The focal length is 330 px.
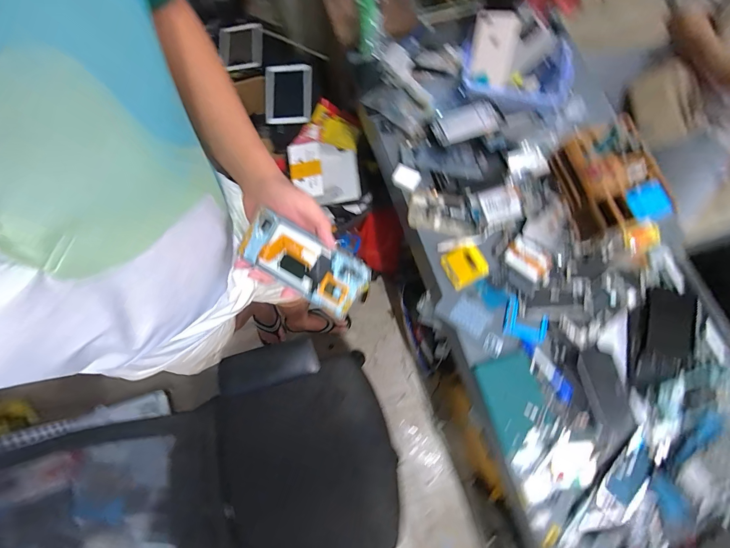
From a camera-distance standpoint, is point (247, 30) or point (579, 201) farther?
point (247, 30)

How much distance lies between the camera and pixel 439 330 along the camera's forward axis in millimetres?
1154

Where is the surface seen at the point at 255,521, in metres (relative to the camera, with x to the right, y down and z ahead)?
(-0.298, 0.672, 0.892)

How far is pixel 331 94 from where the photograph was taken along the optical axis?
1311 millimetres

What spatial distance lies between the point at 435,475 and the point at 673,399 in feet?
2.872

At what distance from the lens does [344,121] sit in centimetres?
109.8

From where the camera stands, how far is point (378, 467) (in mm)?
908

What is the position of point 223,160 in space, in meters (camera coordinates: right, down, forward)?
(-0.173, -0.139, 0.403)

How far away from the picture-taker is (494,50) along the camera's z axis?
71.3 centimetres

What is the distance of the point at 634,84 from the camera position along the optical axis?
947 millimetres

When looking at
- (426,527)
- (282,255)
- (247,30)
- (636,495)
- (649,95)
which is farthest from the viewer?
(247,30)

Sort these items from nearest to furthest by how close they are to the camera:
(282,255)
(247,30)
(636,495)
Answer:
(282,255), (636,495), (247,30)

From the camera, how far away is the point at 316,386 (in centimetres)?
90.5

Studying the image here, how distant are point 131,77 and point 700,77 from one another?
4.140 ft

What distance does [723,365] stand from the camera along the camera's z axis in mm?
619

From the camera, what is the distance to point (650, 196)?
61.5 centimetres

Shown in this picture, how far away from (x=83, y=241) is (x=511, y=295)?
0.676 m

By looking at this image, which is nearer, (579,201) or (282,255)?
(282,255)

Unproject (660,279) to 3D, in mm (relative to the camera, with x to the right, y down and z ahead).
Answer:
(590, 11, 657)

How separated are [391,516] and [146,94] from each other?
3.377ft

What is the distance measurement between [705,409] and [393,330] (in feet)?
2.947

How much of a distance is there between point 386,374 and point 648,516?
83.0cm

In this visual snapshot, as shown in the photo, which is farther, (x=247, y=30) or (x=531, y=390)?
(x=247, y=30)
